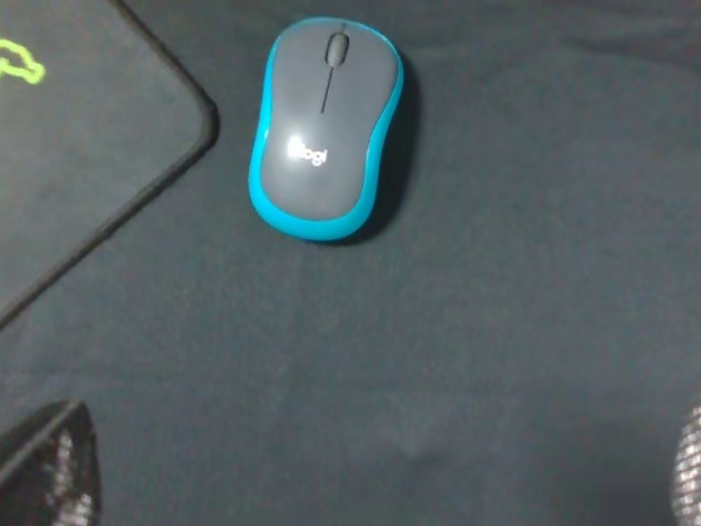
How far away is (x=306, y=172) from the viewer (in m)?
0.308

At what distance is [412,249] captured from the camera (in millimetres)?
340

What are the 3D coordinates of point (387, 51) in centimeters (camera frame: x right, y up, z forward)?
(1.6, 9.0, 32.6)

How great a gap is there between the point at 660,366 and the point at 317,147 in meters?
0.178

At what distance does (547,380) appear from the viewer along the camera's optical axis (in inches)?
13.24

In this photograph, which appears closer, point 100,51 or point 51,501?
point 51,501

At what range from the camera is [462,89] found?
1.130ft

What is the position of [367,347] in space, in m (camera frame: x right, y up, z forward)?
(0.008, -0.038, 0.338)

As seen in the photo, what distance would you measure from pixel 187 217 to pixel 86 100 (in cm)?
6.8

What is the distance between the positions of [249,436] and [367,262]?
9.2 centimetres

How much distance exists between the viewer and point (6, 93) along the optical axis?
1.128 feet

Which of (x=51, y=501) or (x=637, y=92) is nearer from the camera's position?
(x=51, y=501)

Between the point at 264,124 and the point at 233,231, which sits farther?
the point at 233,231

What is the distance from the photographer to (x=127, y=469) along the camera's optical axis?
337 millimetres

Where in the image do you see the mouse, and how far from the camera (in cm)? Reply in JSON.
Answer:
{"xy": [326, 128], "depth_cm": 30.7}

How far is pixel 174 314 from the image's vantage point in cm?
34.0

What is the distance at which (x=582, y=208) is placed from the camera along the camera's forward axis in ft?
1.117

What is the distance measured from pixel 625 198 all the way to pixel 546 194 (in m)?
0.035
